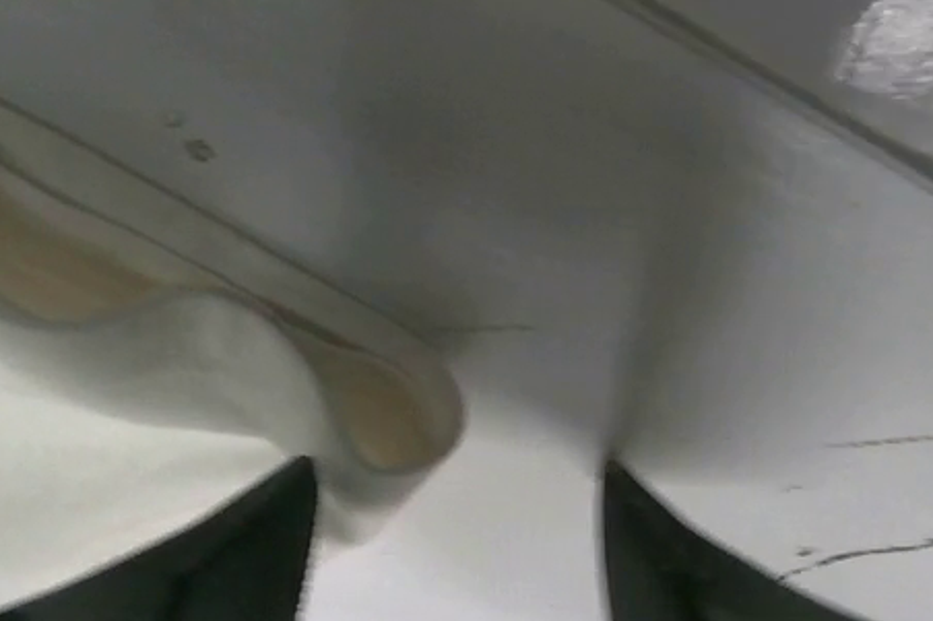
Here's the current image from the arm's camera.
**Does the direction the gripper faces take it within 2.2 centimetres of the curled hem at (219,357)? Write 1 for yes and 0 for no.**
0

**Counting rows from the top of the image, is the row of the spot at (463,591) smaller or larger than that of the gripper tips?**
larger

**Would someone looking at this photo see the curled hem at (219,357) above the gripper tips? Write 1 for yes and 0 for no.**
1

